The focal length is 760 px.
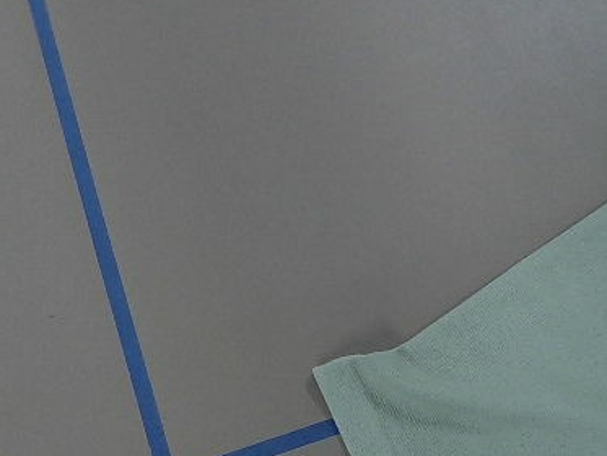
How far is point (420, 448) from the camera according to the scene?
16.79 inches

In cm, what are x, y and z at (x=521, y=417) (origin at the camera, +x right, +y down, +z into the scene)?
(12.9, 11.2, 43.3)

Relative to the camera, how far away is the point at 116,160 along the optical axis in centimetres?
48.0

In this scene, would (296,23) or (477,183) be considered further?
(296,23)

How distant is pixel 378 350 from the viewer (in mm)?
445

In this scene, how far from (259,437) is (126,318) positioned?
0.10 meters

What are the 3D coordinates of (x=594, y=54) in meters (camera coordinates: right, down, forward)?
(0.194, -0.116, 0.505)

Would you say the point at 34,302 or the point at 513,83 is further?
the point at 513,83

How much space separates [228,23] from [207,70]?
0.04 meters

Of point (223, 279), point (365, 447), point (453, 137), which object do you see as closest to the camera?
point (365, 447)

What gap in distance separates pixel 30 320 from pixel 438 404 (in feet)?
0.80

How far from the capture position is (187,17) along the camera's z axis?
51.0 centimetres

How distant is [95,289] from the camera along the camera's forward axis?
1.493 ft

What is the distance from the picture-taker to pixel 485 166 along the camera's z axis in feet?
1.58

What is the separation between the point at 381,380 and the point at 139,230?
172 mm

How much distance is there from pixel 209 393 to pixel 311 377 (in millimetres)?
60

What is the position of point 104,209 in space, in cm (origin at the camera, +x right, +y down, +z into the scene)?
(-12.0, -1.1, 47.0)

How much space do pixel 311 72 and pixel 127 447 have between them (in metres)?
0.26

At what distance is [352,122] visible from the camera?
48.9 centimetres

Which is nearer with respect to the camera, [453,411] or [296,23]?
[453,411]

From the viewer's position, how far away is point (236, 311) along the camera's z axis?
452 millimetres

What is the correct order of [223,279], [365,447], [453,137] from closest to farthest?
[365,447], [223,279], [453,137]

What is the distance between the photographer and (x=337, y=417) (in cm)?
43.2
